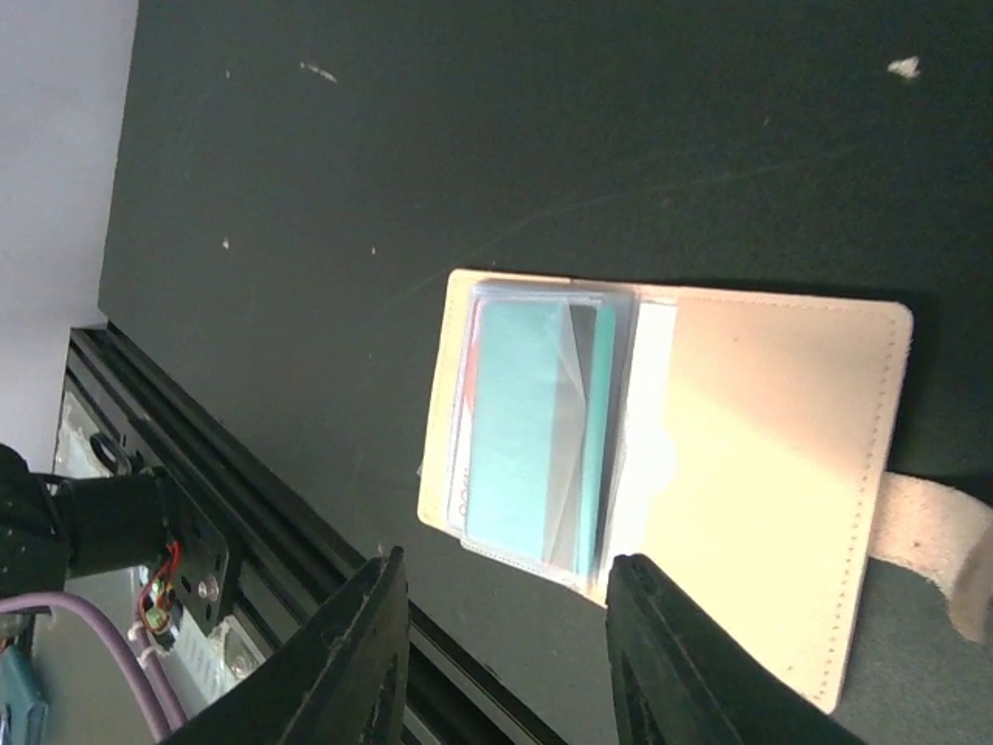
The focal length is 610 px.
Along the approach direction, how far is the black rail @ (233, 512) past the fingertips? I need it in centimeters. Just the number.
21.9
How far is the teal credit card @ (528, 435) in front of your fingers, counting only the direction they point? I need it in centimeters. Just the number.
10.9
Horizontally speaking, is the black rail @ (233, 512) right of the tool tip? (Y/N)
N
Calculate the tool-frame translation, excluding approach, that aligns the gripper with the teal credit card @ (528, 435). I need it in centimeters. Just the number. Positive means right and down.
[+0.8, +3.9]
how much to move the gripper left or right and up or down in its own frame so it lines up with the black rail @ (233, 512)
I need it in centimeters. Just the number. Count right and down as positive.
[-16.3, +16.5]
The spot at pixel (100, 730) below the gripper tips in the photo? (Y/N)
Y
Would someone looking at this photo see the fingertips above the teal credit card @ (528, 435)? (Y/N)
N
